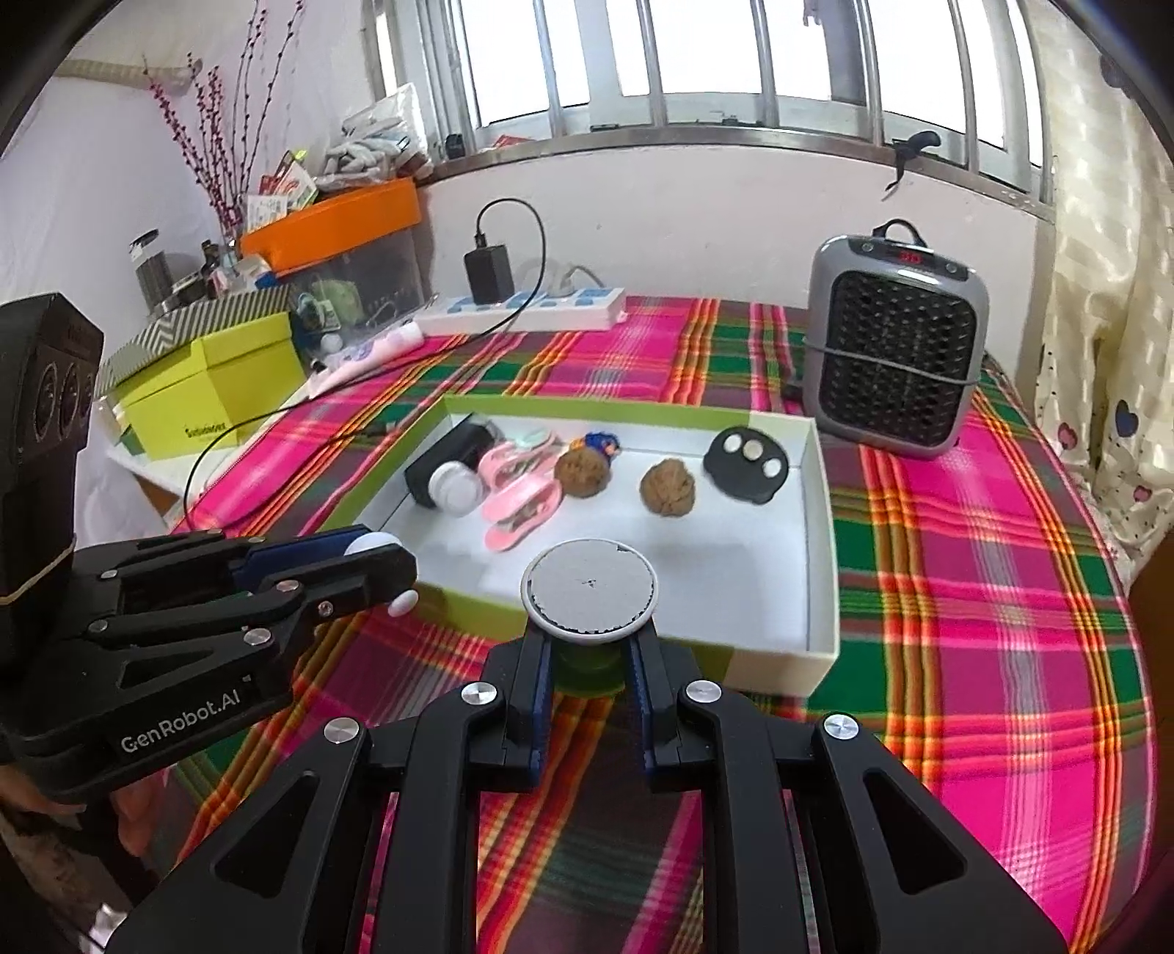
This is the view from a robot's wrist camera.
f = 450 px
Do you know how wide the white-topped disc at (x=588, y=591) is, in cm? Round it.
3 cm
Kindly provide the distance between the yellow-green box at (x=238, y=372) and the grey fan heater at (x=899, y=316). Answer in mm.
579 mm
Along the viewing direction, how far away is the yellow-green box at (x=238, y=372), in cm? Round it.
37 cm
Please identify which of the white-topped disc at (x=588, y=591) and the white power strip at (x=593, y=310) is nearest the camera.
The white-topped disc
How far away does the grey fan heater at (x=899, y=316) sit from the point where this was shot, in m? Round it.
0.19 m
